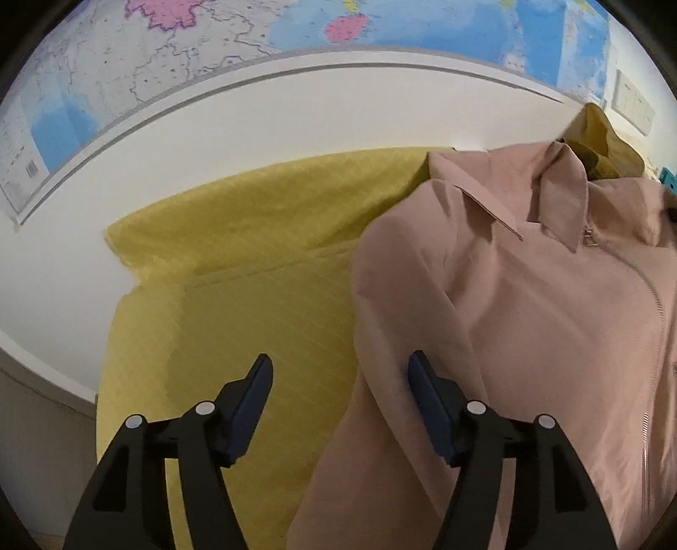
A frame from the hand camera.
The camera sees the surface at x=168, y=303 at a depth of 21.0 centimetres.
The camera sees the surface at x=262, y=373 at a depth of 9.4 centimetres.
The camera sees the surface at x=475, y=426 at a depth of 6.1 centimetres.
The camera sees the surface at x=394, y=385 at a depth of 10.8 centimetres.
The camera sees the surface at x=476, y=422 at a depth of 6.2 centimetres.
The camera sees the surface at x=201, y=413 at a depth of 6.5 centimetres.
